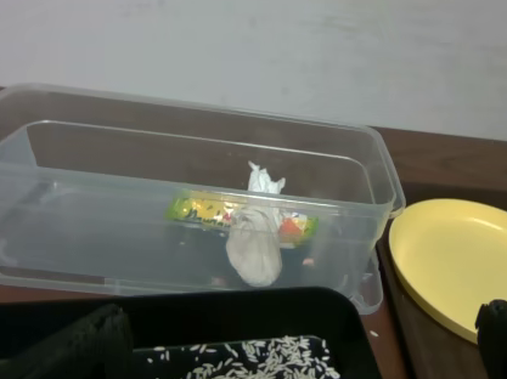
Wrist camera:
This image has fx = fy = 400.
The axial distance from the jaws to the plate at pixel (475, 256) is 23.7cm.
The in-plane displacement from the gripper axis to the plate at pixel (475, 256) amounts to 16.7cm right and 15.6cm down.
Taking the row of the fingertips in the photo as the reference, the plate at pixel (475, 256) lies above it.
